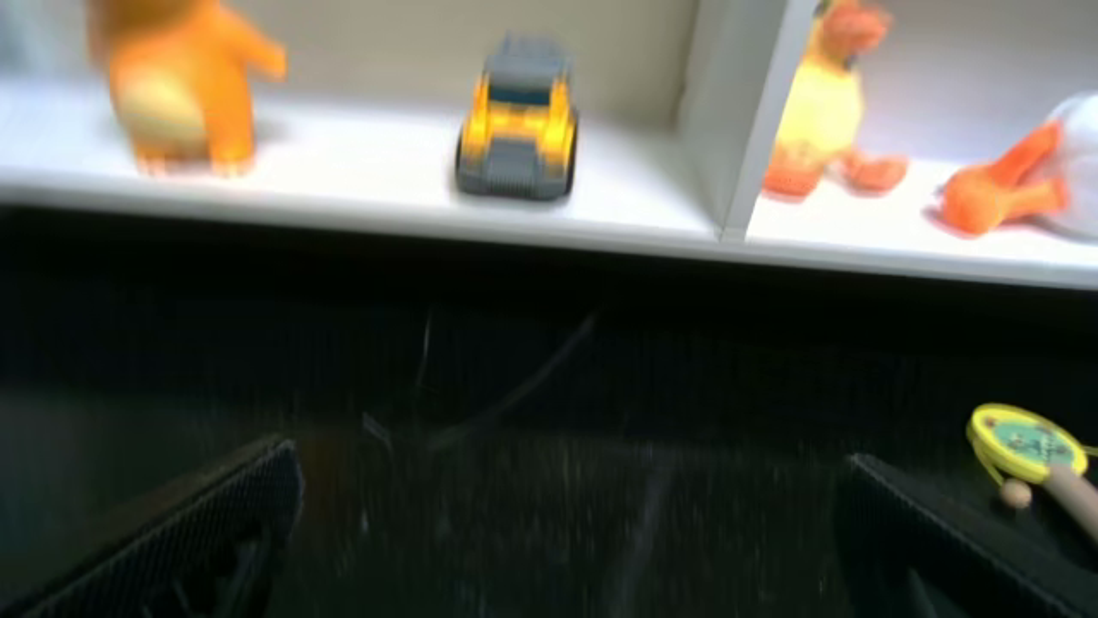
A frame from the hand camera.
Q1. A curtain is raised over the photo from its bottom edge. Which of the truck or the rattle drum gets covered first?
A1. the rattle drum

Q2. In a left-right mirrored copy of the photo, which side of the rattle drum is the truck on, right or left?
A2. right

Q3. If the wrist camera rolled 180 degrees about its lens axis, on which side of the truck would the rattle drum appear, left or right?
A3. left

